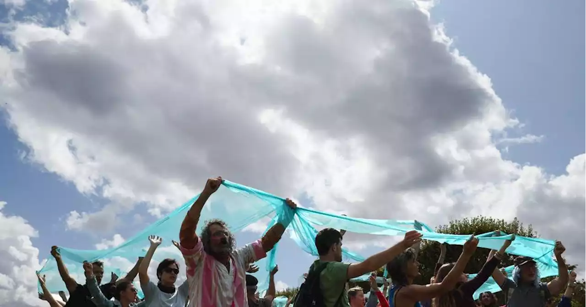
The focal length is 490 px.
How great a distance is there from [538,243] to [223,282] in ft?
14.1

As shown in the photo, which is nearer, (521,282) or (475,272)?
(521,282)

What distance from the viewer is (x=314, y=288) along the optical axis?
4.00 metres

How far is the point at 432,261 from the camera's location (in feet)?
84.5

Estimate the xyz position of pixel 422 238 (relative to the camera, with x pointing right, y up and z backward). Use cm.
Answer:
(130, -85, -493)

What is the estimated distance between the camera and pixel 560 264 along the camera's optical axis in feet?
20.5

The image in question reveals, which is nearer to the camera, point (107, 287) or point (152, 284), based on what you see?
point (152, 284)

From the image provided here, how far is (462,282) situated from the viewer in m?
4.92

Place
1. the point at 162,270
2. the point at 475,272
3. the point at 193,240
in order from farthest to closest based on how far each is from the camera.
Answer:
the point at 475,272
the point at 162,270
the point at 193,240

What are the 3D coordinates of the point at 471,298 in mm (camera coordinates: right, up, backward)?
(1779, -1450, -4879)

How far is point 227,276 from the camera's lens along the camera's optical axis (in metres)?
4.14

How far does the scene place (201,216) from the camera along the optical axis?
5.45 meters

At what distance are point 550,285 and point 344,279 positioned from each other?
3961 millimetres

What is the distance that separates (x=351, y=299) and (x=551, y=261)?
115 inches

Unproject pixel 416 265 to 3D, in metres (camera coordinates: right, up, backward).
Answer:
(1.09, -0.99, -4.30)

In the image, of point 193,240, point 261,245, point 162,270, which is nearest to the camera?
point 193,240

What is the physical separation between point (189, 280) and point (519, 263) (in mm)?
4674

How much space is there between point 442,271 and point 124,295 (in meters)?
3.94

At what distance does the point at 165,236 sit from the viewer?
577 centimetres

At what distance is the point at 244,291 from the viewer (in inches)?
167

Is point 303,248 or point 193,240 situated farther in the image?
point 303,248

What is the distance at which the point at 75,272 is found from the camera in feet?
23.9

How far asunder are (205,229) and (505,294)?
442 centimetres
